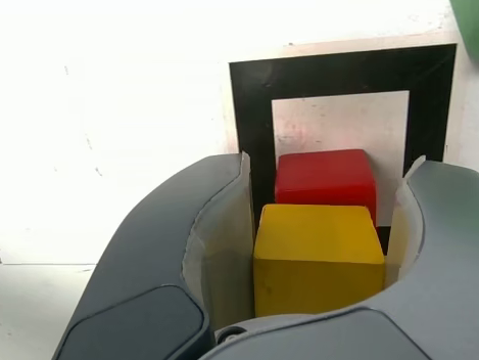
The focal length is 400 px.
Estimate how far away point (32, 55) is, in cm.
18.9
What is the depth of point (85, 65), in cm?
18.9
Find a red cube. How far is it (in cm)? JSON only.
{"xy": [317, 178], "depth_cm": 16.8}
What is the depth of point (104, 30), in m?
0.180
